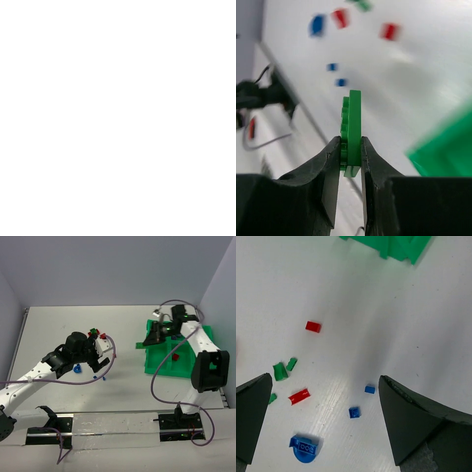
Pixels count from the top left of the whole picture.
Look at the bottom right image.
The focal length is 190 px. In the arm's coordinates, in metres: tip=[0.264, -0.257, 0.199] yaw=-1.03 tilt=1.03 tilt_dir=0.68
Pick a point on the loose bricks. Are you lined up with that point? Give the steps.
Loose bricks: pixel (313, 326)
Where the gripper would land, going straight down: (354, 380)
Error right in the picture ≈ -0.071 m
Error up in the picture ≈ 0.097 m
Picture right, in the arm's axes = (cos(yaw), sin(yaw)) = (cos(-1.03), sin(-1.03)) = (0.515, -0.857)
Picture up, in the arm's axes = (-sin(yaw), cos(yaw)) = (0.857, 0.515)
Move = error right × picture right + error up × picture up = -0.071 × (0.515, -0.857) + 0.097 × (0.857, 0.515) = (0.047, 0.111) m
Goal = tip + move = (0.264, -0.257) + (0.047, 0.111) = (0.311, -0.146) m
Length of the move = √(0.047² + 0.111²) = 0.121 m
Lined up (within 0.02 m)? 0.121 ≥ 0.02, so no
